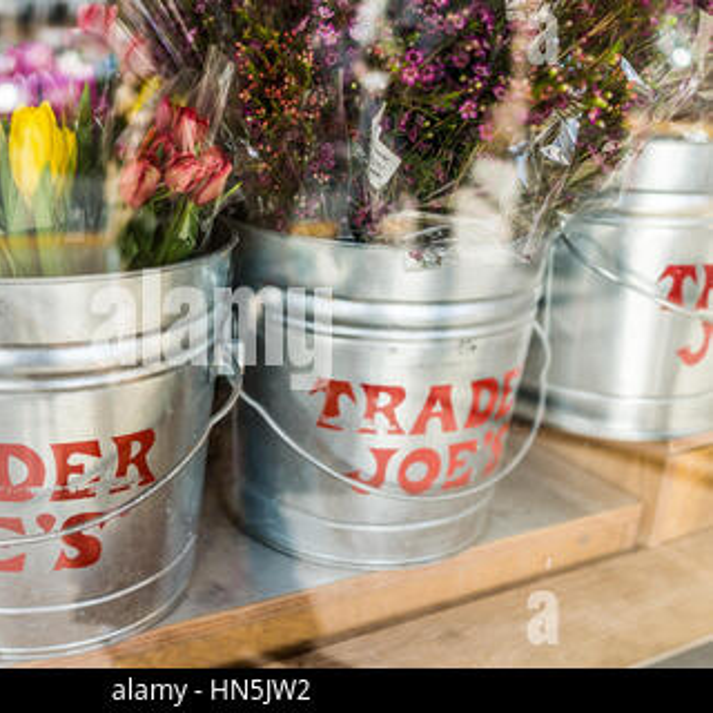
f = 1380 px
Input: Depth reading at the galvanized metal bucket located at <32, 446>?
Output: 93.9 centimeters
